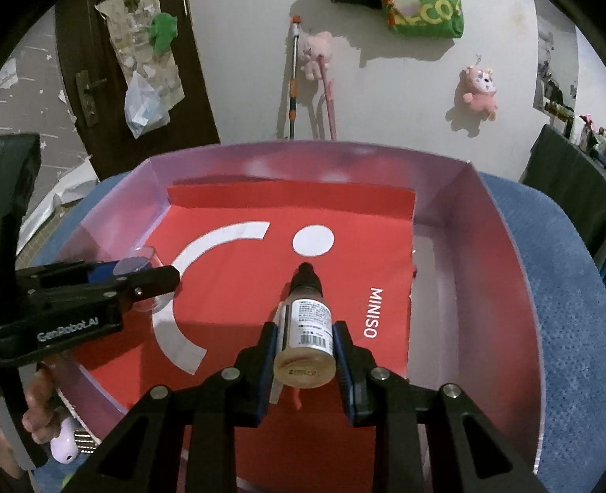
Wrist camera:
[request] The spot at pixel (267,436) or the spot at pixel (198,346), farther from camera? Answer in JSON.
[reply] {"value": "spot at pixel (198,346)"}
[request] How far does the camera sit from the spot at pixel (285,465) in inches? Answer in JSON.
[reply] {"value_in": 3.2}
[request] How far from the camera would you say the spot at pixel (273,92) is in inches? Answer in JSON.
[reply] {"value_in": 42.7}
[request] How far back from the lens is the spot at pixel (126,281) in inches? Answer in JSON.
[reply] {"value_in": 4.3}
[request] In this picture, how far from the camera is the spot at pixel (134,383) in inches? Answer in JSON.
[reply] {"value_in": 4.5}
[request] What's the distance to the spot at pixel (307,262) from the camera position in inches? Answer in JSON.
[reply] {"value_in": 6.9}
